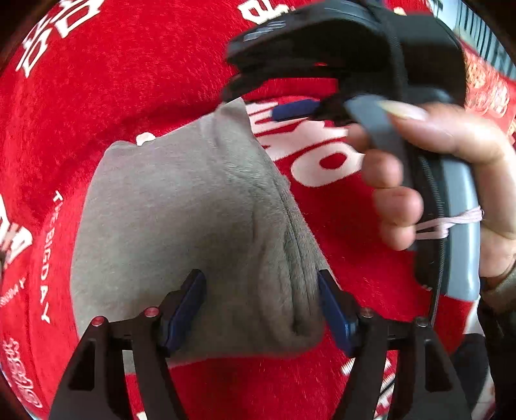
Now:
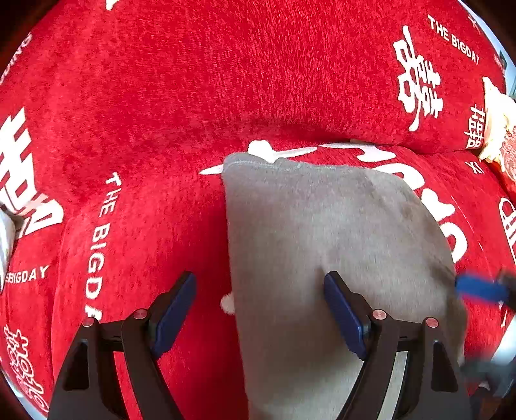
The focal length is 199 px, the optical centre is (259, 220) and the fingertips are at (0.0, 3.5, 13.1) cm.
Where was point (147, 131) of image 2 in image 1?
[65, 153]
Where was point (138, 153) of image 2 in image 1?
[65, 171]
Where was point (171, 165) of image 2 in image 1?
[88, 173]
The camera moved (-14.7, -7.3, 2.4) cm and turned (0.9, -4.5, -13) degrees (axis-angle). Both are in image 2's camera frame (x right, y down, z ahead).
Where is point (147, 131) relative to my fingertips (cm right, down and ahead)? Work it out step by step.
Same point in image 1: (65, 153)
Lens distortion: too large to triangulate
Estimated depth ≈ 20.7 cm
Right of the camera ≈ -14.4 cm
Down from the camera ≈ -11.3 cm
From the fingertips = (right, down, depth) − fingertips = (-14.4, -11.3, 20.7) − (0.0, 3.5, 13.1) = (-14.4, -14.8, 7.6) cm
Between the fingers? no
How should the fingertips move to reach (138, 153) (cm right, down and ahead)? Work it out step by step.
Same point in image 1: (65, 171)
Lens distortion: too large to triangulate
Estimated depth ≈ 23.6 cm
Right of the camera ≈ -17.4 cm
Down from the camera ≈ -9.7 cm
From the fingertips = (right, down, depth) − fingertips = (-17.4, -9.7, 23.6) − (0.0, 3.5, 13.1) = (-17.4, -13.2, 10.5) cm
Between the fingers? no
